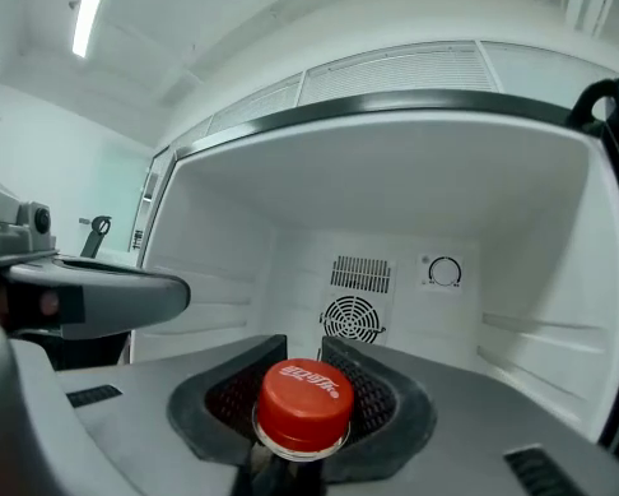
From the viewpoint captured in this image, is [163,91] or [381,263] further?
[163,91]

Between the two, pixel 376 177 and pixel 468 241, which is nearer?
pixel 376 177

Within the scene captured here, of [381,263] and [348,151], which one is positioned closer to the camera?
[348,151]

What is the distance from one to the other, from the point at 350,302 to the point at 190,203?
0.846 feet

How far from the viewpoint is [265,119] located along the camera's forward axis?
13.4 centimetres

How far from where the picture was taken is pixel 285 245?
13.68 inches

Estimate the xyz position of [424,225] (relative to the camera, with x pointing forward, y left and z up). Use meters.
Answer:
(0.214, -0.140, 0.027)

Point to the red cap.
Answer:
(305, 402)

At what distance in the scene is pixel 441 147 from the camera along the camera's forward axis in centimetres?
9.8

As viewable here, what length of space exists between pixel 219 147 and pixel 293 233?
209 millimetres

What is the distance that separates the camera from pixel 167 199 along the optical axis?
0.183 m

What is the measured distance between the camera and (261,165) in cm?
16.3

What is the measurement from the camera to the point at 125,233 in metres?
2.468

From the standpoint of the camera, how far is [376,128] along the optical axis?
0.100m

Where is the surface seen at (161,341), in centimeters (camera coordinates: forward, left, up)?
(18.5, 17.6, -11.3)

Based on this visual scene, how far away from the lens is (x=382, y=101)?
0.096m

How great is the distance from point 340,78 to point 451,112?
1261 millimetres

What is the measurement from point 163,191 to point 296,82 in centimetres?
142.9
